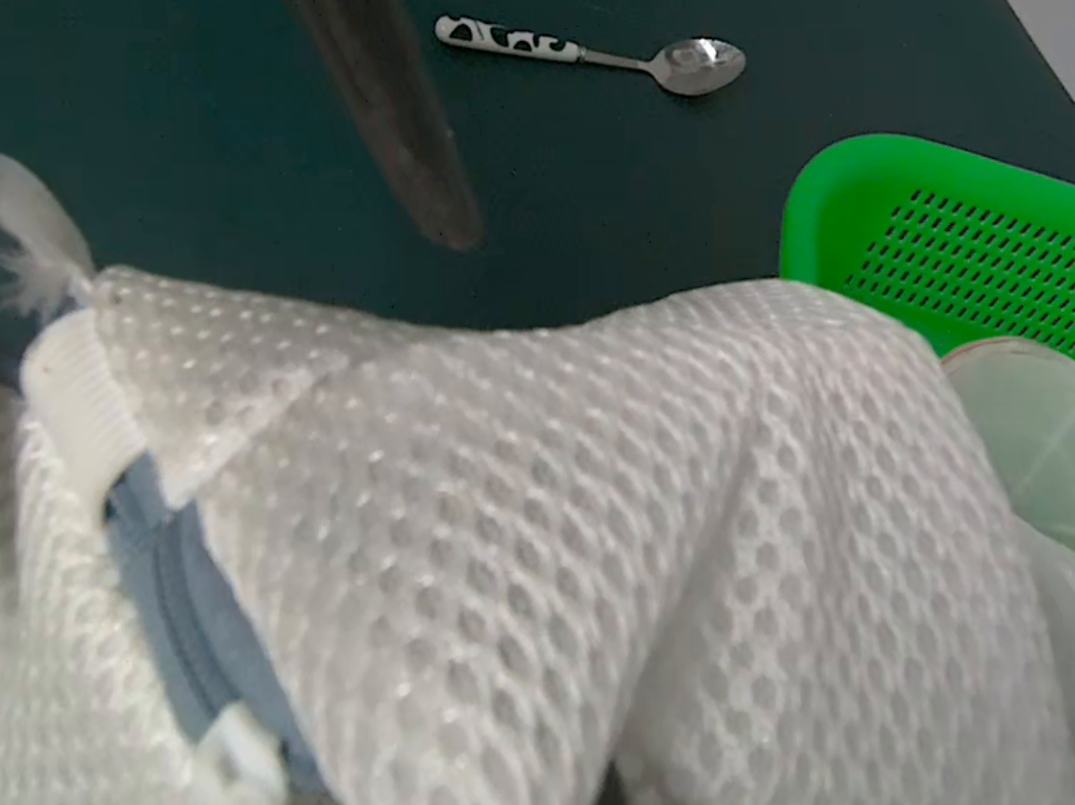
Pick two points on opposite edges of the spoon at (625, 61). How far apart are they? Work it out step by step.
True span ~ 18.0 cm
Opposite edges: (447, 46), (742, 71)
Span in the image = sqrt((742 - 447)**2 + (71 - 46)**2) = 296 px
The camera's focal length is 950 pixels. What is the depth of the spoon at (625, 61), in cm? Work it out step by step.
Distance = focal length * true span / span in the image = 950 * 18.0 / 296 = 57.8 cm
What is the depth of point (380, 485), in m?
0.095
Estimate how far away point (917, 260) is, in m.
0.475
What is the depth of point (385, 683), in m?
0.082
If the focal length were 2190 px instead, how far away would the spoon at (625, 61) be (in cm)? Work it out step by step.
Distance = focal length * true span / span in the image = 2190 * 18.0 / 296 = 133.2 cm
